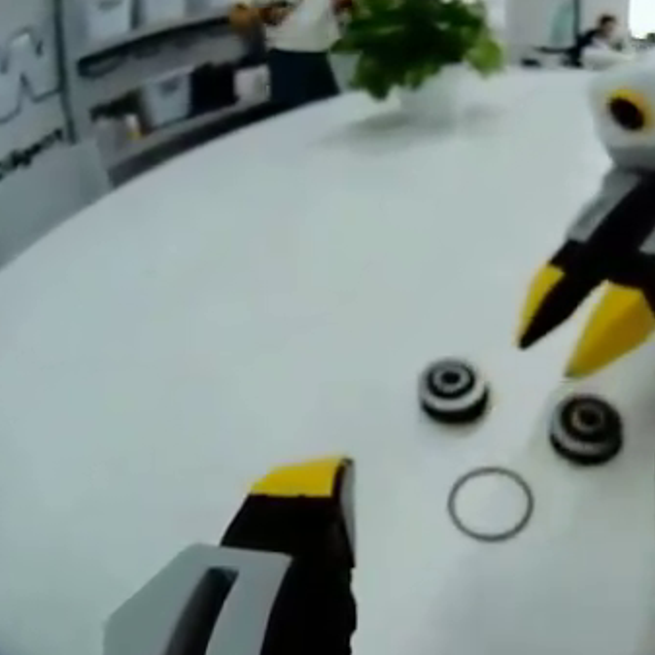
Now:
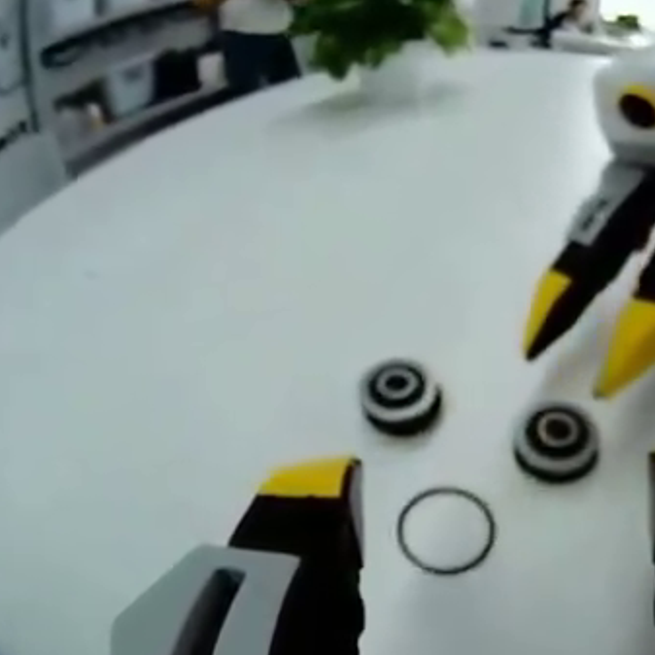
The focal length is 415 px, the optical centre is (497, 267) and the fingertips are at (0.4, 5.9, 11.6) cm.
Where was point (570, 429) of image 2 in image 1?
[598, 418]
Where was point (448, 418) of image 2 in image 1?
[493, 408]
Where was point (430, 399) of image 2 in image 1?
[480, 392]
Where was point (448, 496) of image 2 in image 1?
[492, 475]
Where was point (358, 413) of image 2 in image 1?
[416, 404]
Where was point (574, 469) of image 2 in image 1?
[602, 452]
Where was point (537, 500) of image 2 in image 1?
[569, 478]
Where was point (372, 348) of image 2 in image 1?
[415, 352]
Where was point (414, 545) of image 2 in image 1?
[464, 516]
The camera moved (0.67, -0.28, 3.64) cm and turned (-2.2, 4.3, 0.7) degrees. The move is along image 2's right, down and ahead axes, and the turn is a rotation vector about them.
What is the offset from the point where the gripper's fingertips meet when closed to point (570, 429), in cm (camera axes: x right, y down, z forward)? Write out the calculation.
Same point in image 1: (598, 418)
Lens distortion: small
Corrected for the turn = (598, 418) rotated by (2.2, -4.3, -0.7) degrees = (566, 397)
Shift in y = 397 - 429 = -32 px
Pixels from centre = 397 - 267 = 130 px
Depth = (focal length * move down - pixels from centre * move ahead) / shift = (415 * (-0.28) - 130 * 3.64) / (-32) = (-116.2 - 473.2) / (-32) = -589.4 / (-32) = 18.4 cm
Right of the camera: about 3.5 cm
Down from the camera: about 7.7 cm
Offset = (right, down, depth) - fingertips = (3.5, 7.7, 18.4) - (0.4, 5.9, 11.6) = (3.1, 1.8, 6.8) cm
Is that point where the fingertips would close? no
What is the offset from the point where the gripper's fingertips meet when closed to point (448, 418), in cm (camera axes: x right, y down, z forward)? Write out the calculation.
Same point in image 1: (493, 408)
Lens distortion: small
Corrected for the turn = (493, 408) rotated by (2.2, -4.3, -0.7) degrees = (464, 391)
Shift in y = 391 - 418 = -27 px
Pixels from centre = 391 - 267 = 124 px
Depth = (focal length * move down - pixels from centre * move ahead) / shift = (415 * (-0.28) - 124 * 3.64) / (-27) = (-116.2 - 451.36) / (-27) = -567.56 / (-27) = 21.0 cm
Right of the camera: about -2.7 cm
Down from the camera: about 8.1 cm
Offset = (right, down, depth) - fingertips = (-2.7, 8.1, 21.0) - (0.4, 5.9, 11.6) = (-3.1, 2.2, 9.4) cm
Is that point where the fingertips would close? no
